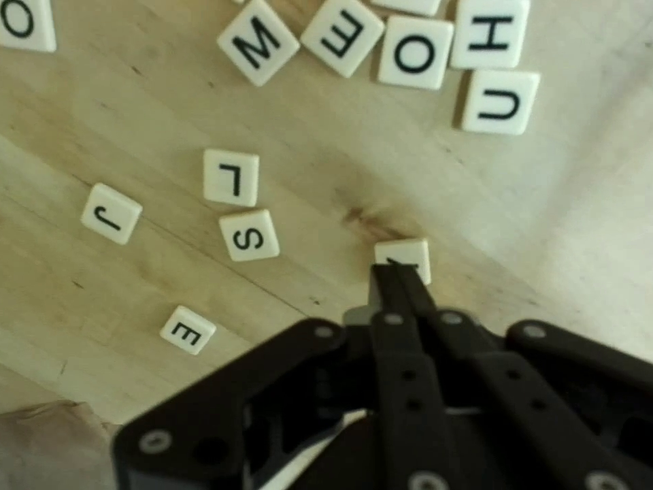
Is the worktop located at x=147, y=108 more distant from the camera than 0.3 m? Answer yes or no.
no
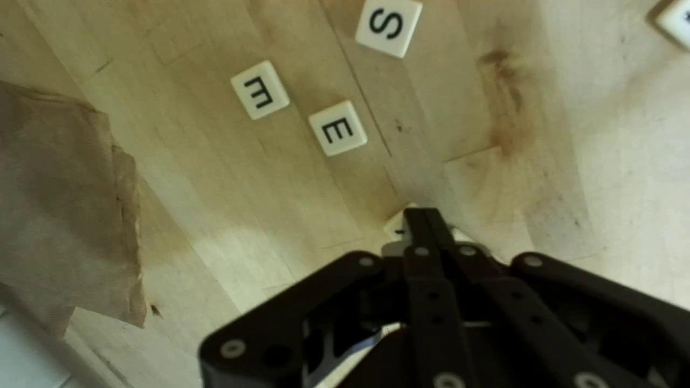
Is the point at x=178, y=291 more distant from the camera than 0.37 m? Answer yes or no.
no
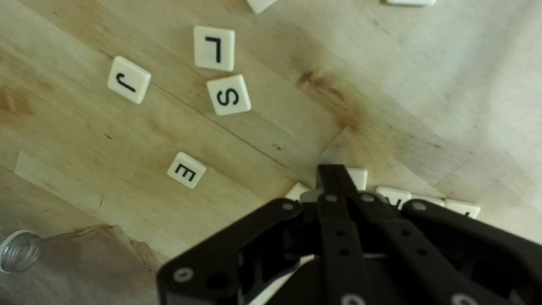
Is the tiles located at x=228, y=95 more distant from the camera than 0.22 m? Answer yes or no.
no
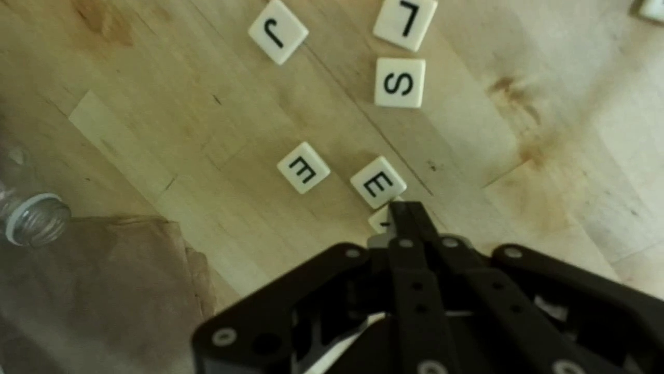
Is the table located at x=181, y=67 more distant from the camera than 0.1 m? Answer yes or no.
yes
